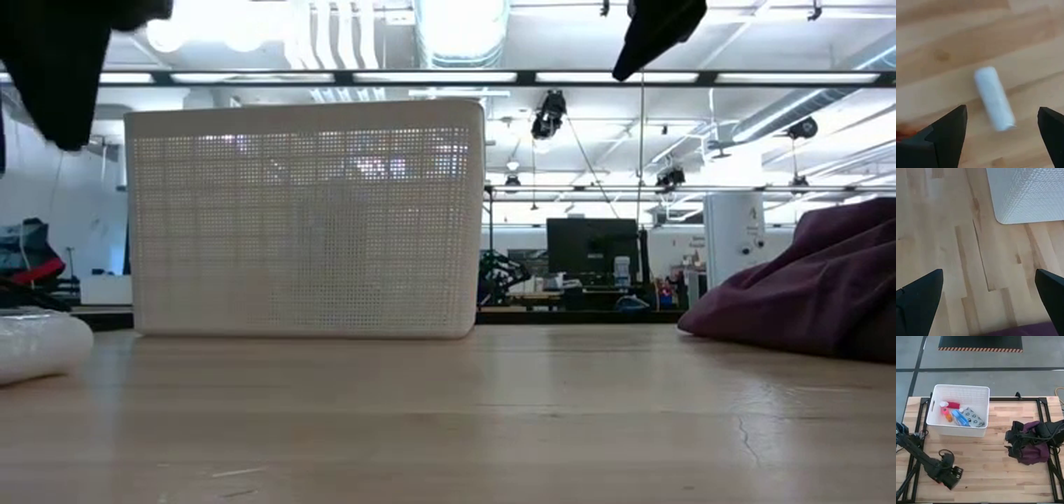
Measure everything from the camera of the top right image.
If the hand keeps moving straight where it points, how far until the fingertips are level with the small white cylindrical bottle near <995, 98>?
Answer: approximately 7.3cm
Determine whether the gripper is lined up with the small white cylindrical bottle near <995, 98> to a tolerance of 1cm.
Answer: nope
